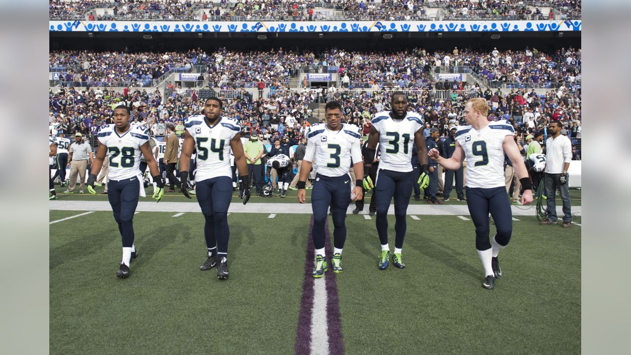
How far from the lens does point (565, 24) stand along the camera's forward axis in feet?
113

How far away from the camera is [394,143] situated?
5105mm

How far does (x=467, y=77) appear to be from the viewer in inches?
1187

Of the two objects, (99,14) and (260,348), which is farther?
(99,14)

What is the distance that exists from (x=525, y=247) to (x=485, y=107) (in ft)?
9.45

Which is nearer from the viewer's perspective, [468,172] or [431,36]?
[468,172]

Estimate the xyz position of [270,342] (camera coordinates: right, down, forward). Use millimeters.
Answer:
(-324, 1183, 3111)

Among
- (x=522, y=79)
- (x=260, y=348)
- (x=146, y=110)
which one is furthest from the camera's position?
(x=522, y=79)

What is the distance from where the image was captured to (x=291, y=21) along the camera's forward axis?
114 feet

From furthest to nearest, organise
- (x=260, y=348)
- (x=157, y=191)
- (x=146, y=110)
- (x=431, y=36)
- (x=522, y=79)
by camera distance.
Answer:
(x=431, y=36)
(x=522, y=79)
(x=146, y=110)
(x=157, y=191)
(x=260, y=348)

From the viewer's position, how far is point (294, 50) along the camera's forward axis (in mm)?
36625

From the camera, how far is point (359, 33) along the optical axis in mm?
36594

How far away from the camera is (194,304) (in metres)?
3.88

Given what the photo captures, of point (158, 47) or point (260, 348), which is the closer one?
point (260, 348)

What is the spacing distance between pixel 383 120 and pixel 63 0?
1729 inches

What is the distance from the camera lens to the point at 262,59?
3425cm

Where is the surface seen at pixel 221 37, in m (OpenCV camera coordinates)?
(-8.07, -11.95, 37.09)

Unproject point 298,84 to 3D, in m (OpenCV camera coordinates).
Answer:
(-1.14, -6.42, 29.95)

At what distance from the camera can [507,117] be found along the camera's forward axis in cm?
2348

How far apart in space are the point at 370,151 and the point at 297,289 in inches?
78.2

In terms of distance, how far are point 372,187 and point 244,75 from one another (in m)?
26.8

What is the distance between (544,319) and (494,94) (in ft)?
81.1

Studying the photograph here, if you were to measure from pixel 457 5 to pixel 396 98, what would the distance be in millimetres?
36330
